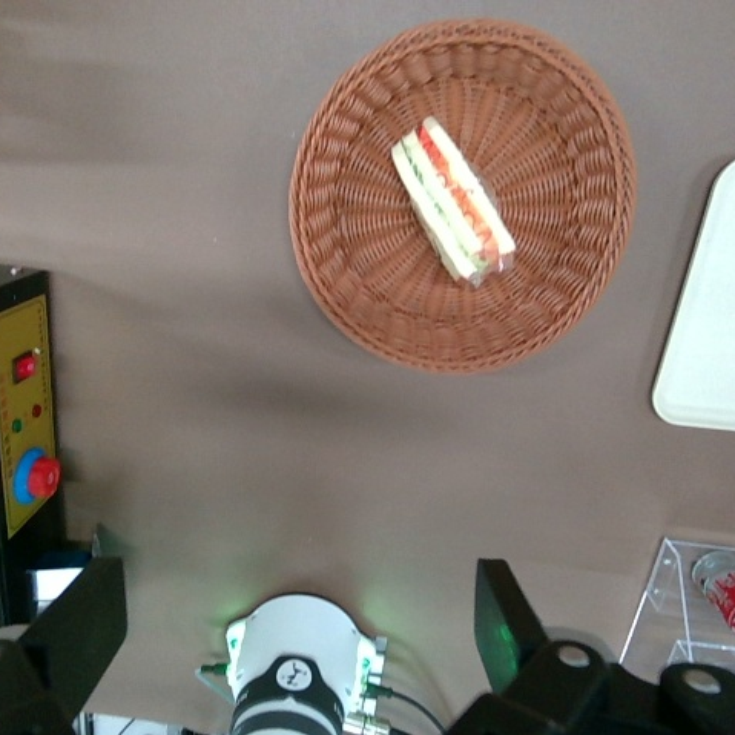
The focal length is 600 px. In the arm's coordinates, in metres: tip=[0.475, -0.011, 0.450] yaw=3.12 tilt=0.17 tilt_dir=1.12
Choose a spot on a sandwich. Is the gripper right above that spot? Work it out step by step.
Sandwich: at (454, 200)
Where the gripper would land: (365, 287)
Offset right in the image ≈ 0.073 m
Offset up in the image ≈ 0.085 m
Image right, in the arm's axes = (cos(yaw), sin(yaw)) = (cos(3.12), sin(3.12)) = (-1.000, 0.022)
Image up, in the arm's axes = (-sin(yaw), cos(yaw)) = (-0.022, -1.000)
Move = offset right × image right + offset up × image up = 0.073 × (-1.000, 0.022) + 0.085 × (-0.022, -1.000) = (-0.075, -0.083) m
Target = tip + move = (0.475, -0.011) + (-0.075, -0.083) = (0.400, -0.094) m
Distance to move = √((-0.075)² + (-0.083)²) = 0.112 m
Lined up (within 0.02 m)? 0.112 ≥ 0.02, so no
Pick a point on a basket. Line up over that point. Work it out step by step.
Basket: at (361, 270)
Where the gripper would land: (365, 287)
Offset right in the image ≈ -0.004 m
Offset up in the image ≈ 0.016 m
Image right, in the arm's axes = (cos(yaw), sin(yaw)) = (cos(3.12), sin(3.12)) = (-1.000, 0.022)
Image up, in the arm's axes = (-sin(yaw), cos(yaw)) = (-0.022, -1.000)
Move = offset right × image right + offset up × image up = -0.004 × (-1.000, 0.022) + 0.016 × (-0.022, -1.000) = (0.004, -0.016) m
Target = tip + move = (0.475, -0.011) + (0.004, -0.016) = (0.479, -0.027) m
Distance to move = √(0.004² + (-0.016)²) = 0.016 m
Lined up already (within 0.02 m)? 0.016 < 0.02, so yes
